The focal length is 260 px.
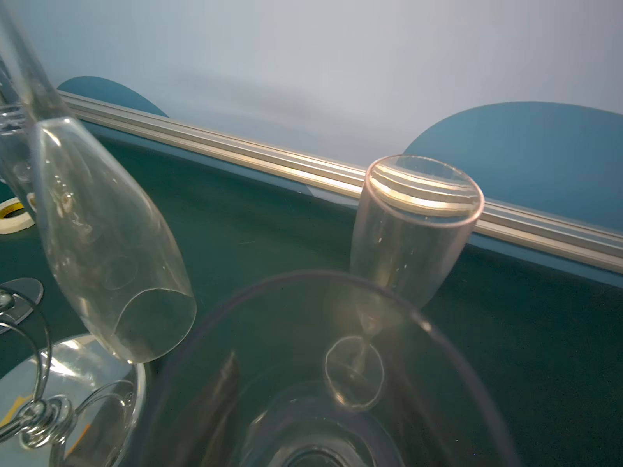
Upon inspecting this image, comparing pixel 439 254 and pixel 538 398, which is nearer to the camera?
pixel 439 254

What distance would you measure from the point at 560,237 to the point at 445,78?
21.3cm

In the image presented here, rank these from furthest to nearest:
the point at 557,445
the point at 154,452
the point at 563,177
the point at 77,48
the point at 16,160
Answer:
the point at 77,48
the point at 563,177
the point at 557,445
the point at 16,160
the point at 154,452

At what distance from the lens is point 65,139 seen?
3.78 inches

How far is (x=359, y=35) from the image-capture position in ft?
0.934

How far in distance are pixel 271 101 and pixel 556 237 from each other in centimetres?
39.3

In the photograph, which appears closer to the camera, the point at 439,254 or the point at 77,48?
the point at 439,254

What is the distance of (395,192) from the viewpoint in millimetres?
127

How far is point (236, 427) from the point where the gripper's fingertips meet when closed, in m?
0.147

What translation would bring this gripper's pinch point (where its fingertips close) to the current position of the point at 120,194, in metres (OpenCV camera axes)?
(-0.081, -0.059, 0.015)

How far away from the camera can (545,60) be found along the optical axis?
24.6 cm

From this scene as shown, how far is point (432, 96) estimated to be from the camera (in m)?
0.300

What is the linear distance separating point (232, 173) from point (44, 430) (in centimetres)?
37.3

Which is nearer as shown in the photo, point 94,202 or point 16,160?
point 94,202

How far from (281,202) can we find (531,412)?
36.8 cm

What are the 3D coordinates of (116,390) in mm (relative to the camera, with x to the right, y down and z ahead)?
(-168, 126, 234)

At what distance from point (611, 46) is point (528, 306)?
25.6 cm

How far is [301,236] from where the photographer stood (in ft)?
1.269

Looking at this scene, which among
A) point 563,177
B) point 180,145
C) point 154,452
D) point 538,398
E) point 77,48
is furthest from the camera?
point 77,48

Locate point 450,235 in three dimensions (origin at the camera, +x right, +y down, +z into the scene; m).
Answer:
(0.060, 0.000, 0.114)

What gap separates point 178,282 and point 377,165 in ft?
0.411

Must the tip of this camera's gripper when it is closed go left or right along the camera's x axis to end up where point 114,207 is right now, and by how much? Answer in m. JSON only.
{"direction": "left", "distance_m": 0.083}

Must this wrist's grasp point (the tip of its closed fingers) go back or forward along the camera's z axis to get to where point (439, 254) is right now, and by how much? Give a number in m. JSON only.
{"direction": "forward", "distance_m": 0.024}

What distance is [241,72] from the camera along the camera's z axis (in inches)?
14.38

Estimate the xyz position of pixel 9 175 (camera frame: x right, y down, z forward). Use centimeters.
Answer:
(-19.0, -3.4, 15.9)

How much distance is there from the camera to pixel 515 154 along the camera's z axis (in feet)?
1.014

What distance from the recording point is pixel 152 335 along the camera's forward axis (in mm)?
152
